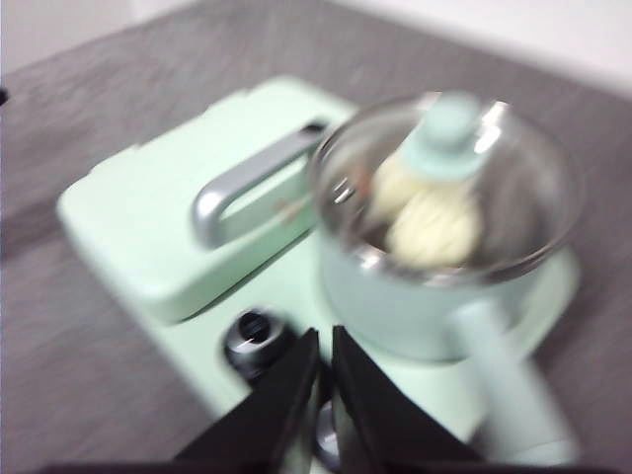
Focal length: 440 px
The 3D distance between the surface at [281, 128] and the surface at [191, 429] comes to 0.262m.
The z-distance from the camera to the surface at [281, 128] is 0.413m.
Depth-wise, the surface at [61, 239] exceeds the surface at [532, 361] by 0.109m.
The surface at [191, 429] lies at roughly 0.320m from the camera.
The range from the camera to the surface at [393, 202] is 0.310m.
